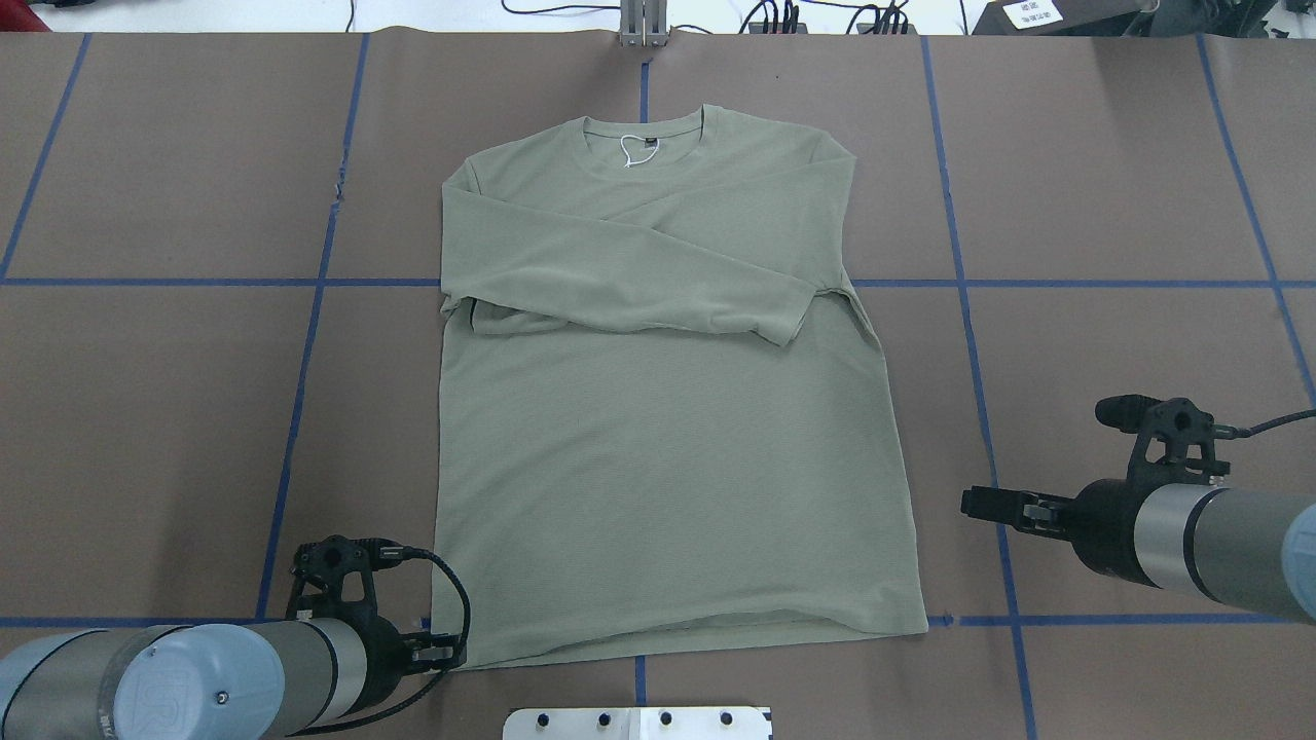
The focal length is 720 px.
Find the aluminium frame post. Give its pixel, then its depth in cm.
(643, 22), 99.0 cm
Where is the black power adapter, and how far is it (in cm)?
(998, 16), 111.5 cm
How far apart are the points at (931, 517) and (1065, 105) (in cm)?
62.9
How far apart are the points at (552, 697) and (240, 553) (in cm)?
37.3
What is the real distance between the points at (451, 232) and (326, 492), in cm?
34.5
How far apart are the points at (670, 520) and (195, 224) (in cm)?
71.8
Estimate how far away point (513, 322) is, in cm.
86.4
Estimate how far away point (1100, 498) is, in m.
0.534
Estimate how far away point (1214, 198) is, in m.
0.952
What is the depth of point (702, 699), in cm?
72.9
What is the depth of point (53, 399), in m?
0.830
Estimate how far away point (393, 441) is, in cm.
82.4
